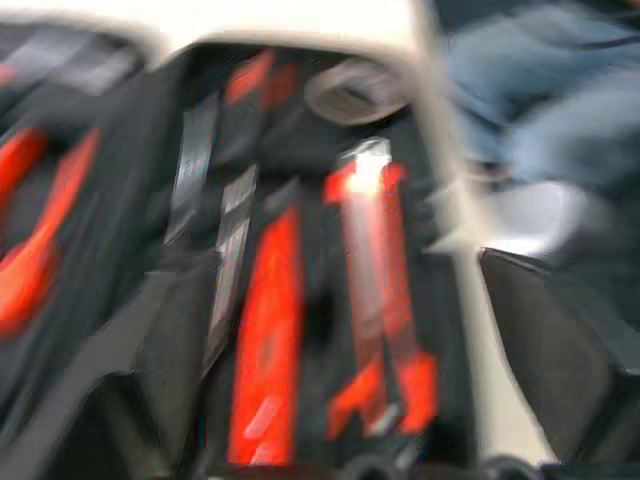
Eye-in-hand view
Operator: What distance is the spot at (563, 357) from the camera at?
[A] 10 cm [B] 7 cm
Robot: B
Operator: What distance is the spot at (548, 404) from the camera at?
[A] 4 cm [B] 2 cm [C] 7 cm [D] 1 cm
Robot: C
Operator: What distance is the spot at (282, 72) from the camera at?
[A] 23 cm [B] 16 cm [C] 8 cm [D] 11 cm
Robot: A
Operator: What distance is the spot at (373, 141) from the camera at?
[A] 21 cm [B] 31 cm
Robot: A
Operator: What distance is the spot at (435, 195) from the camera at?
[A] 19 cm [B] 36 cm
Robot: A
